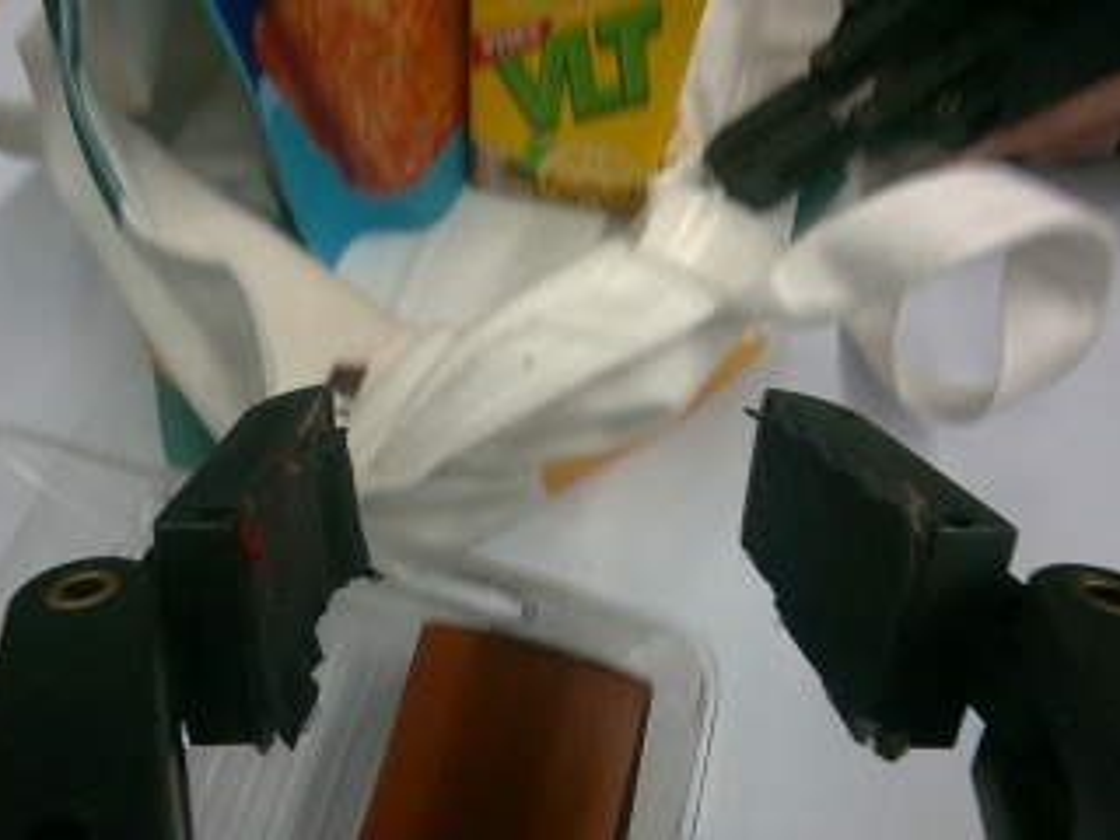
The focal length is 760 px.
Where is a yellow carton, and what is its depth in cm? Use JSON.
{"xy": [575, 61], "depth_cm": 21.9}
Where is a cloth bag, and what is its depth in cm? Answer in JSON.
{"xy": [540, 323], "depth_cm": 17.0}
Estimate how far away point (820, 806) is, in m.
0.20
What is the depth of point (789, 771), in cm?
20.1
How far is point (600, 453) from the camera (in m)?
0.21
